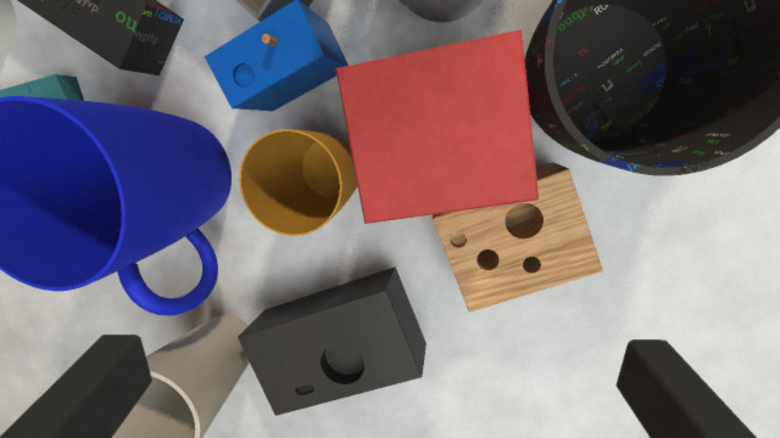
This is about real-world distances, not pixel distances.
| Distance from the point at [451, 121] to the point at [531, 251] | 5.4 inches |
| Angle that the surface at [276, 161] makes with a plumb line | 5 deg |
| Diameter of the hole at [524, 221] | 0.8 inches |
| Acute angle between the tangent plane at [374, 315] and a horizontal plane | 0 deg |
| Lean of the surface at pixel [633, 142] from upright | 6 deg |
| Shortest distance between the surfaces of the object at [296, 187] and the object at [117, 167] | 1.6 inches |
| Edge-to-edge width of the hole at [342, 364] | 1.2 inches |
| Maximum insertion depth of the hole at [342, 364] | 0.4 inches |
